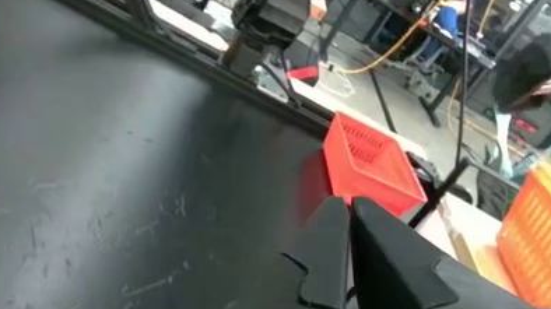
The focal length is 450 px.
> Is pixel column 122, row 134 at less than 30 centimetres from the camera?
No
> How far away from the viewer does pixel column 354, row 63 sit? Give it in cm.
371.7 centimetres
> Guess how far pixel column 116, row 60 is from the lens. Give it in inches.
20.8 inches
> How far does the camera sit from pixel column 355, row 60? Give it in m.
3.738 metres
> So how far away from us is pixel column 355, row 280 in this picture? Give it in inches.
3.7 inches
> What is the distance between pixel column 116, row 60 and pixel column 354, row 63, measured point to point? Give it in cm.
335.8 centimetres
